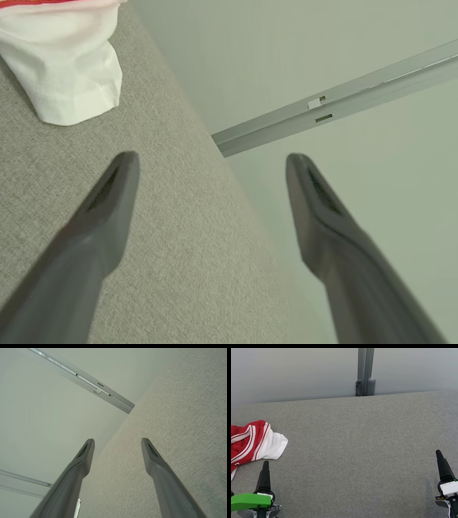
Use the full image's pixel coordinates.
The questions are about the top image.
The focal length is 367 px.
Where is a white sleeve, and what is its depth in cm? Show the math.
Pixel: (61, 67)
Opposite edges: (48, 12), (59, 125)
Apparent size = sqrt((59 - 48)^2 + (125 - 12)^2) = 114 px
True size: about 6.5 cm
Depth = focal length * true size / apparent size = 367 * 6.5 / 114 = 20.9 cm
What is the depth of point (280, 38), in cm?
67.7
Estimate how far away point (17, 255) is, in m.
0.172
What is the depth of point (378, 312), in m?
0.064
